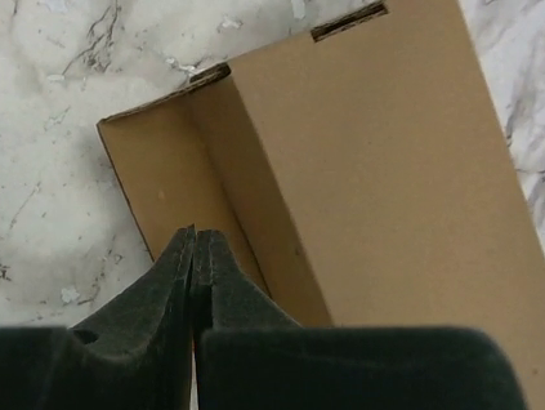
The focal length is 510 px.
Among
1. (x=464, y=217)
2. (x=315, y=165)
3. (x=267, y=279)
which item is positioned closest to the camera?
(x=315, y=165)

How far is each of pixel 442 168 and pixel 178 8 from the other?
117mm

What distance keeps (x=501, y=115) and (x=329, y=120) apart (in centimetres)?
13.6

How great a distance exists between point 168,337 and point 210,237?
0.204 ft

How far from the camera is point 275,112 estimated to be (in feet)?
0.518

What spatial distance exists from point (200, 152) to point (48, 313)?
0.279 ft

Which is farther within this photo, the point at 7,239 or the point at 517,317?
the point at 517,317

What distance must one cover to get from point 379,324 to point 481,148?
2.85 inches

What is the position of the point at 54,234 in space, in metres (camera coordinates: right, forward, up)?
(-0.083, 0.186, -0.011)

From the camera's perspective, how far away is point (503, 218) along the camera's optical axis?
0.195 metres

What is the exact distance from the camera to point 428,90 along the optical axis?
178 mm

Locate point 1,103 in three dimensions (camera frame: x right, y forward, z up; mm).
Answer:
(-99, 175, 37)

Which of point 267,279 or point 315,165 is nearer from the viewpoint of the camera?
point 315,165

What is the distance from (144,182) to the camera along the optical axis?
0.192 metres

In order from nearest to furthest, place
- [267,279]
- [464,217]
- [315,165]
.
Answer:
[315,165]
[464,217]
[267,279]

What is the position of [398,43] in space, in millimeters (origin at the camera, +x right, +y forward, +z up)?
(42, 171, 54)

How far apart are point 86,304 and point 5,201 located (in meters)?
0.050

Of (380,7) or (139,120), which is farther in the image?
(139,120)

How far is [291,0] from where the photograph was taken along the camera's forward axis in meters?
0.214

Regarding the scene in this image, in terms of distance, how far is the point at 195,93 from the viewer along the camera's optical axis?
0.611ft

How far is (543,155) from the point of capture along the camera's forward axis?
272mm

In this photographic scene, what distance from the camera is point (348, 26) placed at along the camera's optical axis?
16.5cm

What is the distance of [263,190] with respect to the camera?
0.172m
